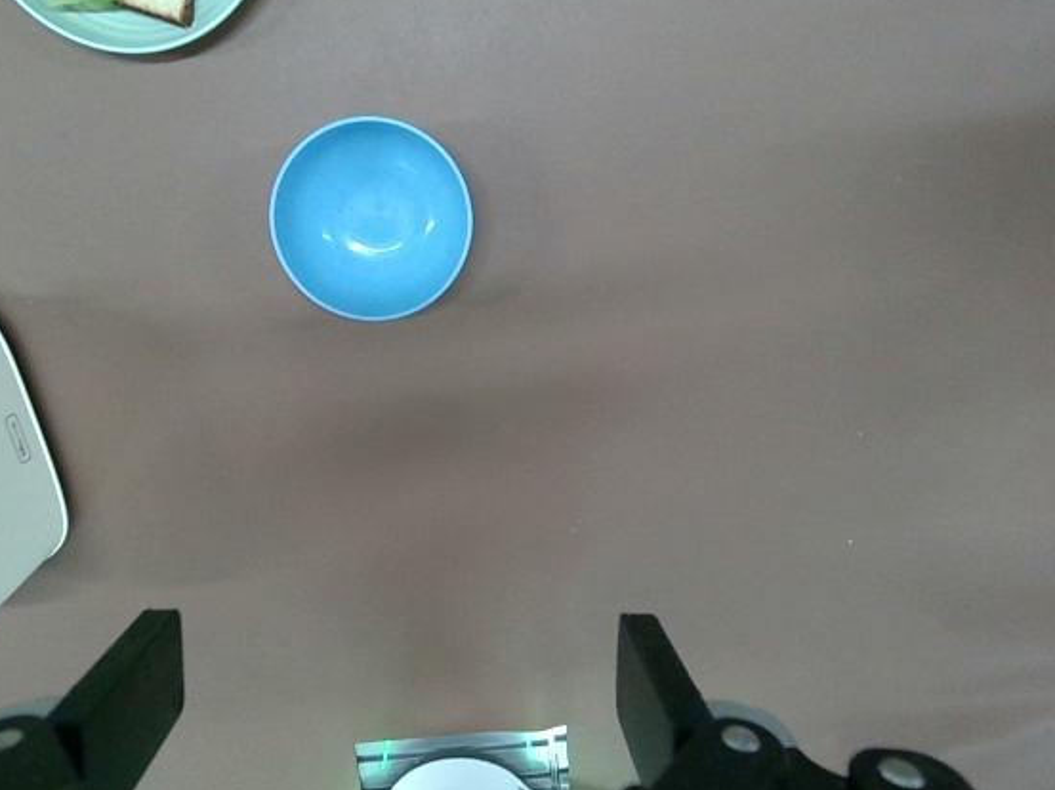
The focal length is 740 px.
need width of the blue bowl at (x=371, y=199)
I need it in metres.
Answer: About 0.135 m.
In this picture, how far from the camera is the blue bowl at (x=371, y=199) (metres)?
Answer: About 0.521 m.
